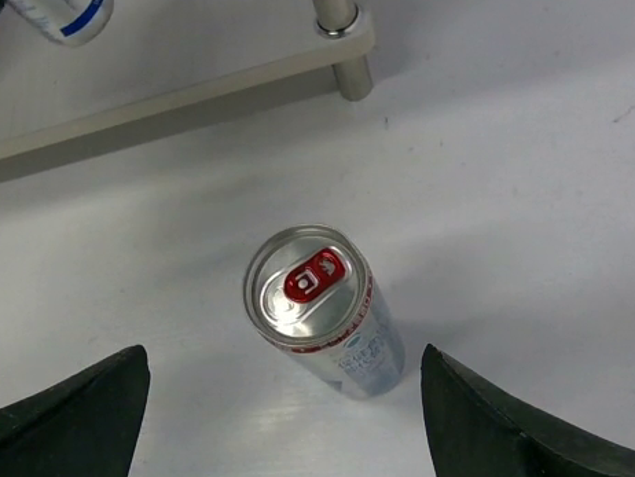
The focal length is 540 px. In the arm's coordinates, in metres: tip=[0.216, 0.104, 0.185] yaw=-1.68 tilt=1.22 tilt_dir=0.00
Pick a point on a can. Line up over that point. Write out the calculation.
Can: at (65, 3)
Spot straight below the gripper: (384, 425)
Offset right in the image ≈ -0.148 m
Offset up in the image ≈ 0.222 m
Image right, in the arm's axes = (cos(yaw), sin(yaw)) = (cos(-1.68), sin(-1.68)) = (-0.109, -0.994)
Image up, in the arm's axes = (-sin(yaw), cos(yaw)) = (0.994, -0.109)
Move = offset right * image right + offset up * image up = -0.148 * (-0.109, -0.994) + 0.222 * (0.994, -0.109) = (0.237, 0.123) m
Target = tip + move = (0.216, 0.104) + (0.237, 0.123) = (0.453, 0.227) m
Length of the move = sqrt(0.237^2 + 0.123^2) = 0.267 m
Already lined up (within 0.02 m)? 0.267 >= 0.02, so no
